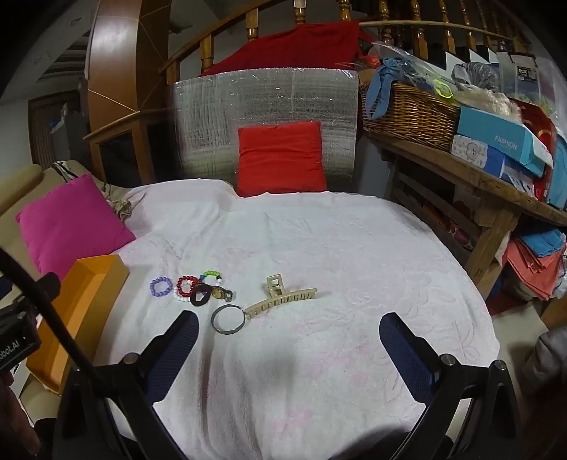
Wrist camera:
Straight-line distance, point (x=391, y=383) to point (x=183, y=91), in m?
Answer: 1.366 m
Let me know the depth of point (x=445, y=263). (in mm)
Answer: 468 mm
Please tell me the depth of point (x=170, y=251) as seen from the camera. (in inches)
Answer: 20.6 in
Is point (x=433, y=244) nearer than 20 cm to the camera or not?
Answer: no
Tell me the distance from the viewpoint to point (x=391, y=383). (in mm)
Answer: 253 mm
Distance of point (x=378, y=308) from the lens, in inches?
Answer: 14.6 in
